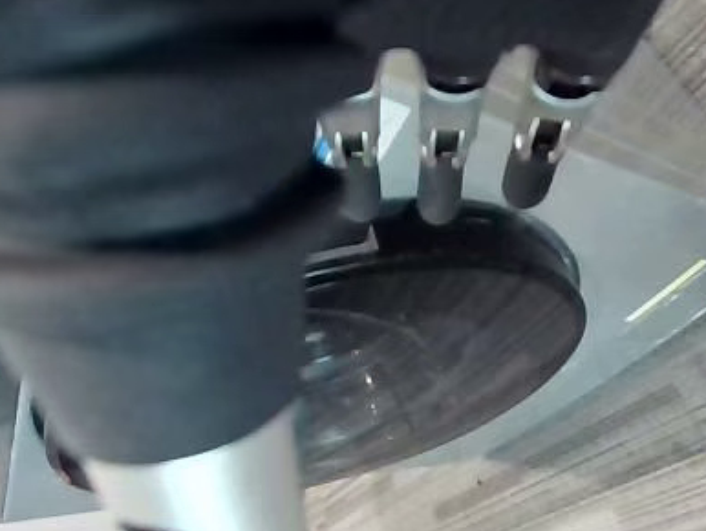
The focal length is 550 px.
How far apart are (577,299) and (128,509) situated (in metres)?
0.375

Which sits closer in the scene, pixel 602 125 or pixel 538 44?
pixel 538 44

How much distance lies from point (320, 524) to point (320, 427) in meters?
1.120

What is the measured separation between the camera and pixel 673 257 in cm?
46.6

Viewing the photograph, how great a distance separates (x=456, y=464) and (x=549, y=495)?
0.223m

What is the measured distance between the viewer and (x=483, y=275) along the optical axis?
1.112 feet

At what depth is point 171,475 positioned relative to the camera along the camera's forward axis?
69mm

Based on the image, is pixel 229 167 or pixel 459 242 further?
pixel 459 242

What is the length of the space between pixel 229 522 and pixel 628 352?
0.641m

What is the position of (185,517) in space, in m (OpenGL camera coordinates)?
(-0.021, -0.032, -0.072)

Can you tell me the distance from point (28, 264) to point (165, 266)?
1.2 cm

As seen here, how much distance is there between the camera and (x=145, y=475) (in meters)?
0.068

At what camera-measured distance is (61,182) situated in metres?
0.052

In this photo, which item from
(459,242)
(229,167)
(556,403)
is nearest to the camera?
(229,167)

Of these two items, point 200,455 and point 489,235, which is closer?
point 200,455

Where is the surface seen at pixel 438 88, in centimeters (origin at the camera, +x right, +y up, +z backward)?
(2.1, 4.3, -13.6)

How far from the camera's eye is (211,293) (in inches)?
2.30

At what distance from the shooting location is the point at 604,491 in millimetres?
706

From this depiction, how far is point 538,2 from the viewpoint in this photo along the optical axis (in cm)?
6.3

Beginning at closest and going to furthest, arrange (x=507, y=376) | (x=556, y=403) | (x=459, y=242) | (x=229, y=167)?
(x=229, y=167)
(x=459, y=242)
(x=507, y=376)
(x=556, y=403)

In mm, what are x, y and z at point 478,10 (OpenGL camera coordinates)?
(14, 29, -63)

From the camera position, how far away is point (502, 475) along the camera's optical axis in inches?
34.61
